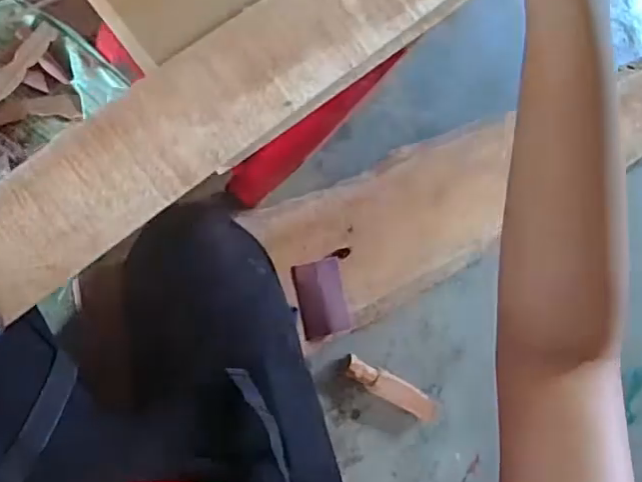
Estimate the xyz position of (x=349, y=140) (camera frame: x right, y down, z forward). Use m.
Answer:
(0.047, -0.149, 0.925)

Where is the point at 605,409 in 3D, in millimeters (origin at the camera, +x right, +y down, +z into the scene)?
(162, 85, 301)

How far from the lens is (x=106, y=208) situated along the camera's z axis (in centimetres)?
33.1

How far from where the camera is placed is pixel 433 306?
3.189 feet

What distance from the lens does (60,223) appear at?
320 mm

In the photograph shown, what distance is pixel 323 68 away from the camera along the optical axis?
38.4 centimetres

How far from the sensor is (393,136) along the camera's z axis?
0.95 m

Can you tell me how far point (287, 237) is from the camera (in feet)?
2.83

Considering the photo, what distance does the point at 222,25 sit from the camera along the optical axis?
0.37 meters

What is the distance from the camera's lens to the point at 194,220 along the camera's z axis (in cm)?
67.7

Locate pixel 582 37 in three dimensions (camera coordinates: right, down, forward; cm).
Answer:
(13.5, -9.5, 27.1)

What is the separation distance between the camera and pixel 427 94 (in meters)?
0.97
